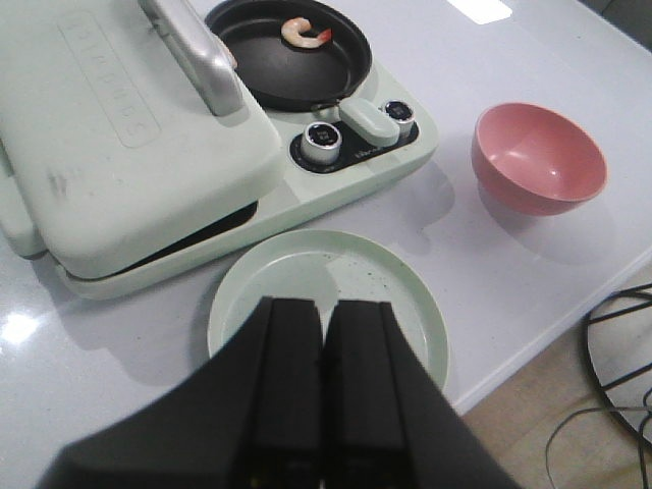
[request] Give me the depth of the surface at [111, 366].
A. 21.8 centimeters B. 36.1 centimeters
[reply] B.
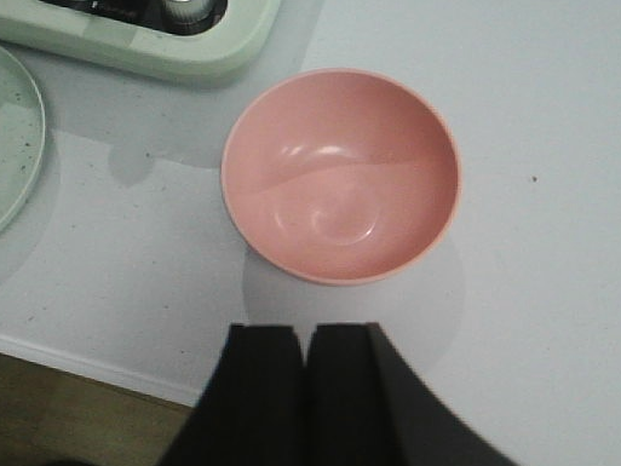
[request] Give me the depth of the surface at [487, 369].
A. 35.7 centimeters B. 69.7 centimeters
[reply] A.
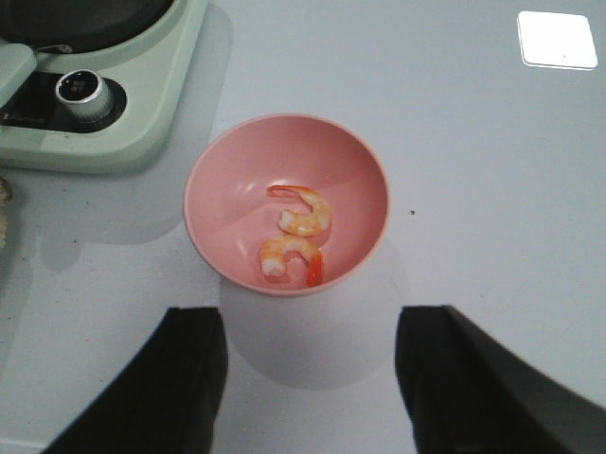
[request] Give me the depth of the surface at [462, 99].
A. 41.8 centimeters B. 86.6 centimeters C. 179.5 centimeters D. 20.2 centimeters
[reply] A.
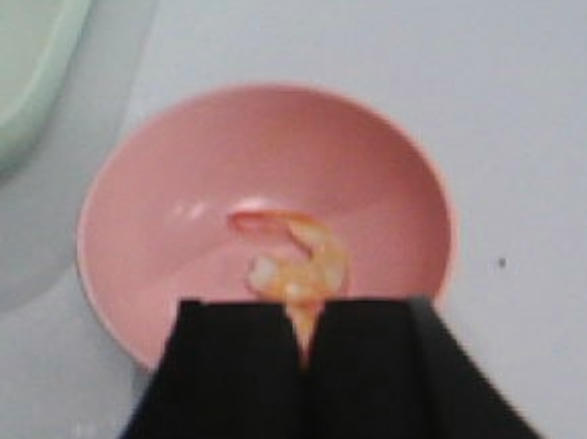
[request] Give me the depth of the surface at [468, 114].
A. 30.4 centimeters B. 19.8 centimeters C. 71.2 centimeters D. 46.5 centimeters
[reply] D.
